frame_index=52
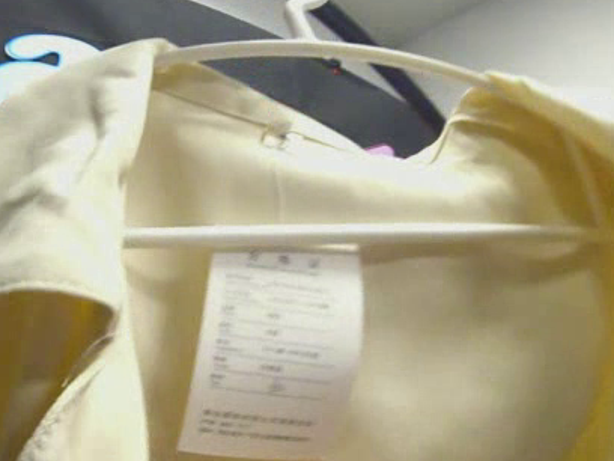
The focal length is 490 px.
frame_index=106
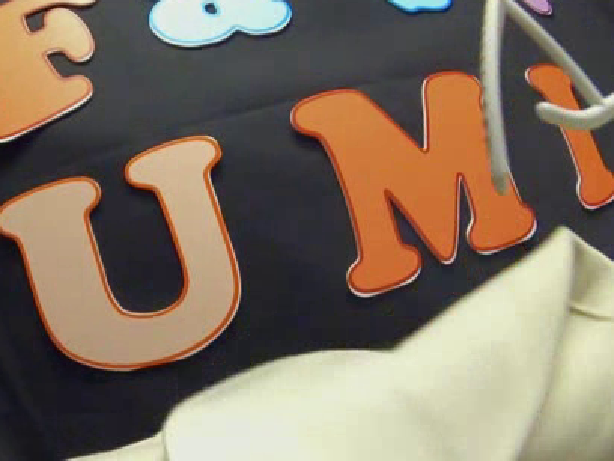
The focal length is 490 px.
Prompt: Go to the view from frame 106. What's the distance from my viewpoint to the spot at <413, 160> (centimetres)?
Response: ~65.3 centimeters

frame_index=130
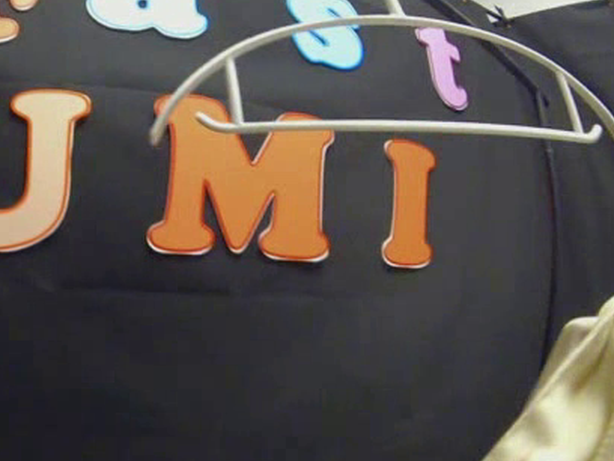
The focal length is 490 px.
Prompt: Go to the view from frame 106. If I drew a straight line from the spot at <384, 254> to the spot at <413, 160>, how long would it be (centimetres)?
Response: ~14.8 centimeters

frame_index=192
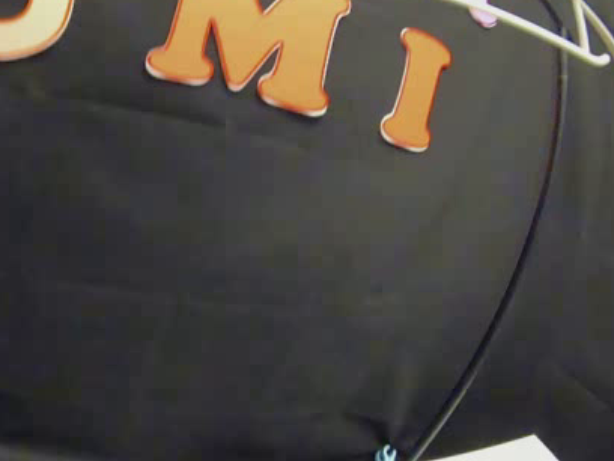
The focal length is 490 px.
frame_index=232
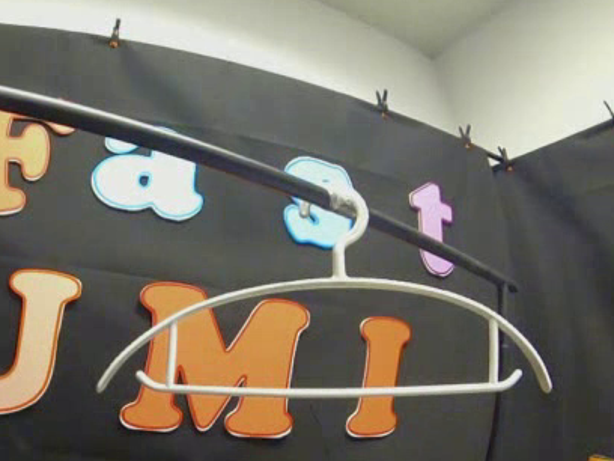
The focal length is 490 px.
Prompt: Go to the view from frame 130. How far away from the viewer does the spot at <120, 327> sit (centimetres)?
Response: ~68.6 centimeters

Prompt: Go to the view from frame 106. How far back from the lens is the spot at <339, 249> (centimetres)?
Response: ~61.8 centimeters

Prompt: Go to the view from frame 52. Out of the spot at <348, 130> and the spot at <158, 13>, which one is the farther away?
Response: the spot at <348, 130>

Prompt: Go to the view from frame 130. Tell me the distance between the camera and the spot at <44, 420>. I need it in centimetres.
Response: ~61.8 centimeters

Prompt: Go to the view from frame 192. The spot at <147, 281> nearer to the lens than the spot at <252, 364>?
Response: yep

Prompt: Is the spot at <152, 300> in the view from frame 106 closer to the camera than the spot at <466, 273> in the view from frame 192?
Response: yep

